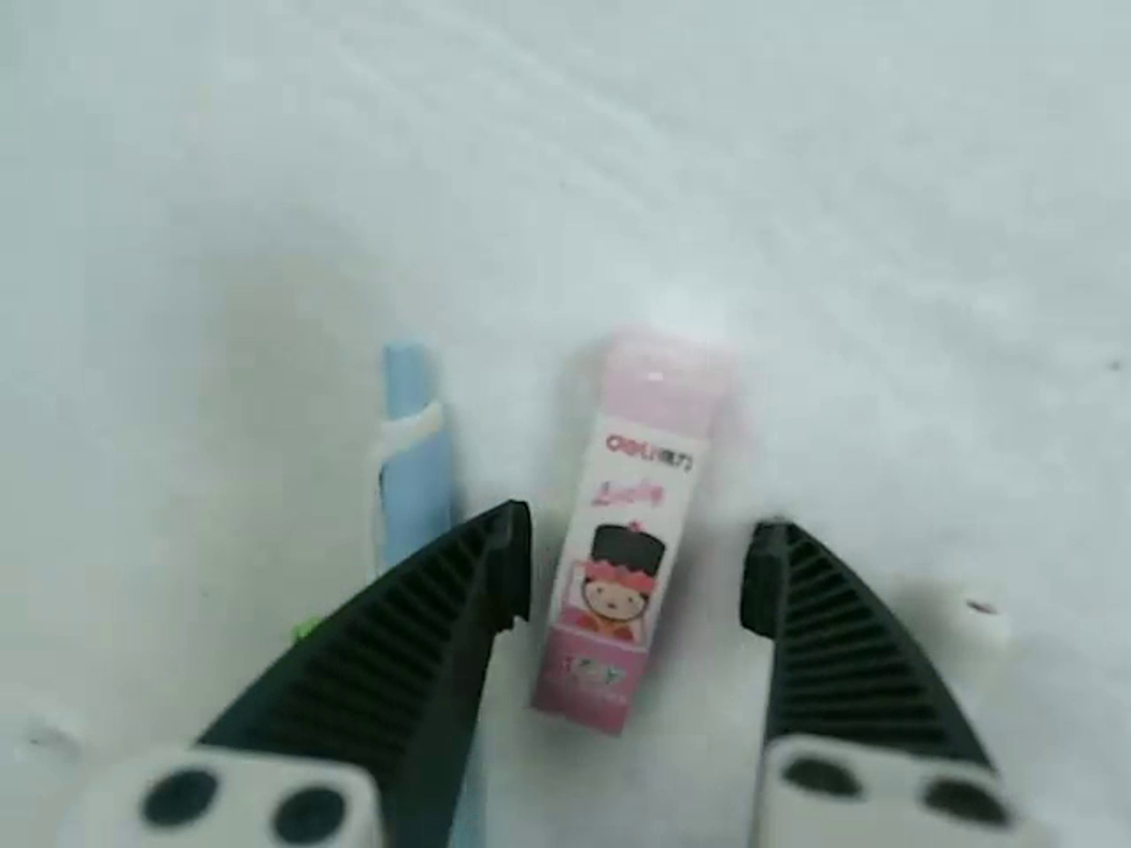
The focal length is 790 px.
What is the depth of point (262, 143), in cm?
13.7
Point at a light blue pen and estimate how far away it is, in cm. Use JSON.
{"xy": [414, 454], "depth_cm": 14.2}
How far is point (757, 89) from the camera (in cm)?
11.8
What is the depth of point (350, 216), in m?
0.14
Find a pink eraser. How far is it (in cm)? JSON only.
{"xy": [665, 384], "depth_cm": 12.7}
